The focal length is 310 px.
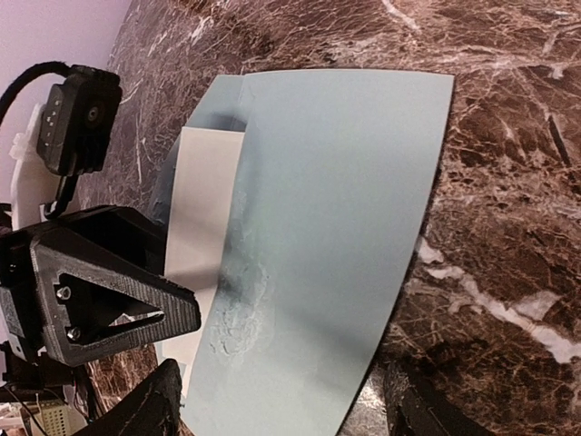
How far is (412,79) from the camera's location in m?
0.10

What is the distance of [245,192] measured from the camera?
15.0cm

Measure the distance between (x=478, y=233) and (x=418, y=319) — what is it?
1.33 inches

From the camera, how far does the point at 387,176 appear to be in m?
0.10

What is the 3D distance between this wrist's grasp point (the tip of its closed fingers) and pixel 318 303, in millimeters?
33

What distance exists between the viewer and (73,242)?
0.12m

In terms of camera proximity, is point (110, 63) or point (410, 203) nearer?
point (410, 203)

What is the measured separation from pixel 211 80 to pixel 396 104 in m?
0.14

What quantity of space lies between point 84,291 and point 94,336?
0.073ft

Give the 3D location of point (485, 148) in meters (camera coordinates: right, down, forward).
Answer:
(0.064, -0.022, 0.082)

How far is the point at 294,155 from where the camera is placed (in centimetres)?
13.2

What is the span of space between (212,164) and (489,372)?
0.15 meters

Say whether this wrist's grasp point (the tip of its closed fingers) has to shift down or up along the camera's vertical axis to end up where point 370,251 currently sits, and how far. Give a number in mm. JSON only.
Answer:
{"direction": "up", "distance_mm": 41}

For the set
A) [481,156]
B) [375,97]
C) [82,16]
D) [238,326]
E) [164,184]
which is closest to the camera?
[481,156]

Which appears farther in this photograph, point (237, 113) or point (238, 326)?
point (237, 113)

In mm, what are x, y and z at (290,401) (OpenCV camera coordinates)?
(3, 80, 120)

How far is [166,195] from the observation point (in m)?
0.21

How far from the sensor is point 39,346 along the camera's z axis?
0.12 metres

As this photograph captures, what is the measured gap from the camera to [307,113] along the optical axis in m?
0.13

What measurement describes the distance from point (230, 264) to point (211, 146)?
6.2cm

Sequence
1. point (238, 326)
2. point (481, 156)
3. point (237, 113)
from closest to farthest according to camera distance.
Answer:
point (481, 156)
point (238, 326)
point (237, 113)

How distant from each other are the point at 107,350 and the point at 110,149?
30.4cm

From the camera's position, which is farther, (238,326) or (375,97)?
(238,326)

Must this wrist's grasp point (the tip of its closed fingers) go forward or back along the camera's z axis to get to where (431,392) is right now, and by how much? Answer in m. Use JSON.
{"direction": "back", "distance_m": 0.026}

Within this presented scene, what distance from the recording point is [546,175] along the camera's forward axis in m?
0.07

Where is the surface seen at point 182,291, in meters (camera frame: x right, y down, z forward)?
(-0.040, 0.030, 0.121)

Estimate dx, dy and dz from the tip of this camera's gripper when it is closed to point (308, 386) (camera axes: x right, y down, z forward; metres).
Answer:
(0.010, 0.017, 0.021)
